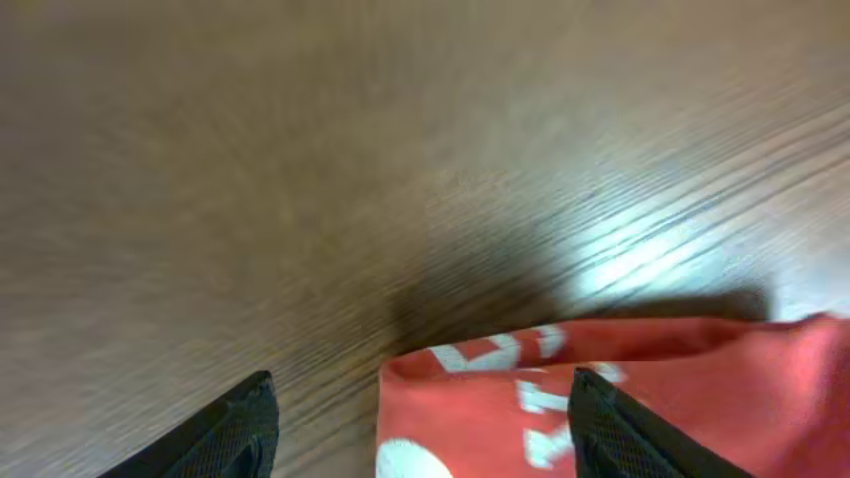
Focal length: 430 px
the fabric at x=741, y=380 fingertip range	15.9 centimeters
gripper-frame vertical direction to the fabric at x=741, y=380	down
